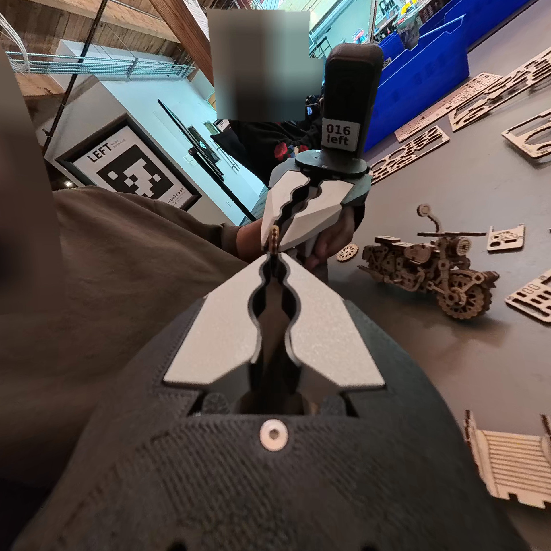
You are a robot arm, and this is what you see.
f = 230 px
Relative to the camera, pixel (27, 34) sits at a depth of 273.0 cm.
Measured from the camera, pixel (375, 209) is 37.7 cm away.
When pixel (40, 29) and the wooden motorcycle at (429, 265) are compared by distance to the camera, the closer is the wooden motorcycle at (429, 265).
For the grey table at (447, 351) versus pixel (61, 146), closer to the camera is the grey table at (447, 351).
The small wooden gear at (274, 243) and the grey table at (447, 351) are 15.3 cm apart.
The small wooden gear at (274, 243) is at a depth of 15.5 cm.
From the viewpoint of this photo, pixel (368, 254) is 26.6 cm away.
